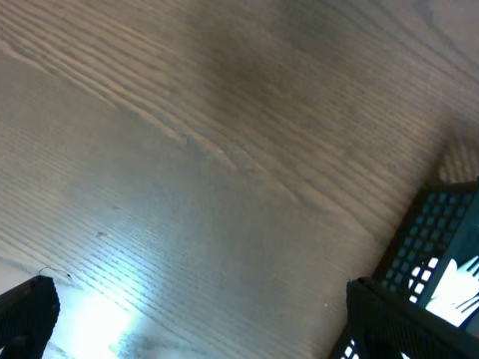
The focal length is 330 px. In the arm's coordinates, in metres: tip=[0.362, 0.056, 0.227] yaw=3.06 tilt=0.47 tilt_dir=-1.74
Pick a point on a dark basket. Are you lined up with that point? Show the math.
Dark basket: at (457, 225)
Where the gripper would land: (185, 216)
Error right in the image ~ 0.221 m
Error up in the image ~ 0.002 m
Image right, in the arm's axes = (cos(yaw), sin(yaw)) = (cos(3.06), sin(3.06)) = (-0.997, 0.082)
Image up, in the arm's axes = (-sin(yaw), cos(yaw)) = (-0.082, -0.997)
Move = error right * image right + error up * image up = 0.221 * (-0.997, 0.082) + 0.002 * (-0.082, -0.997) = (-0.221, 0.016) m
New position = tip + move = (0.362, 0.056) + (-0.221, 0.016) = (0.141, 0.072) m
Length of the move = sqrt((-0.221)**2 + 0.016**2) = 0.222 m
Lined up (within 0.02 m)? 0.222 >= 0.02, so no
